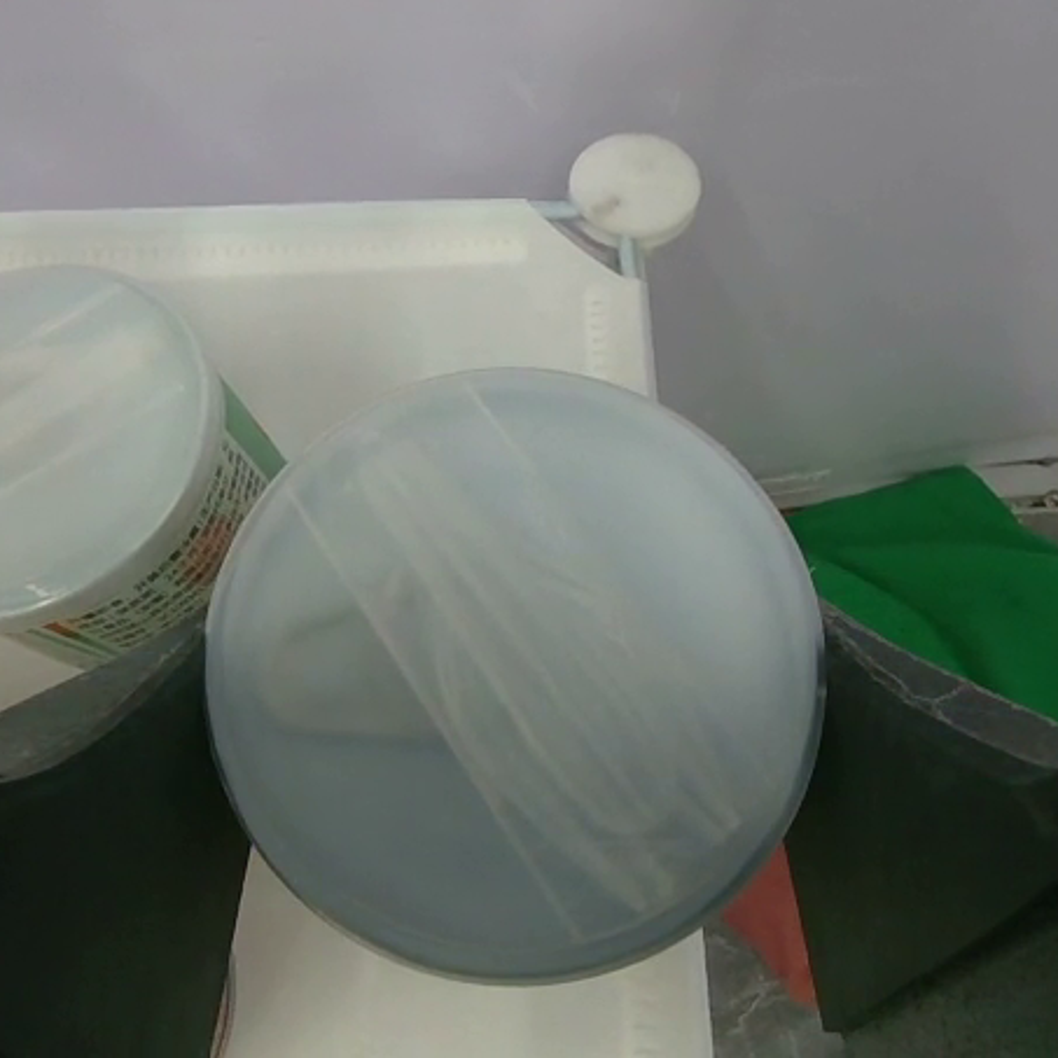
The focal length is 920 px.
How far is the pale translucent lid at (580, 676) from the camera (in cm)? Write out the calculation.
Real size ≈ 7.4 cm
Endpoints: (209, 676), (818, 676)
Size in pixels = 818 - 209 = 609 px
Distance = focal length * real size / size in pixels = 920 * 7.4 / 609 = 11.2 cm
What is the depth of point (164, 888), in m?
0.098
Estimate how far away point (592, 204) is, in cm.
24.4
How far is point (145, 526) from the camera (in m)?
0.149
